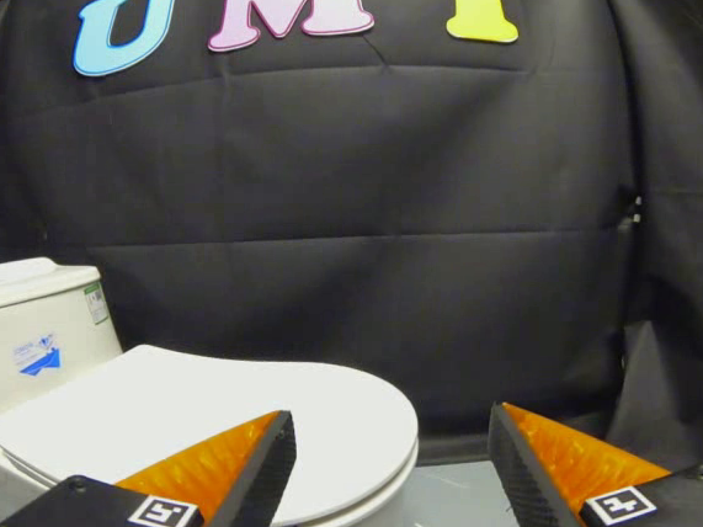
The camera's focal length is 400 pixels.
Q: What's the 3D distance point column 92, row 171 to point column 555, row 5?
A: 115.5 cm
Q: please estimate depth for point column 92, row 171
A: 74.4 cm
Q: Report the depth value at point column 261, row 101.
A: 73.1 cm
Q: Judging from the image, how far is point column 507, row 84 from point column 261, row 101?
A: 50.6 cm
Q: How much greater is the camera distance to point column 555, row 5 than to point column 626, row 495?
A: 60.8 cm
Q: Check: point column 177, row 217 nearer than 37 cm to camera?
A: no
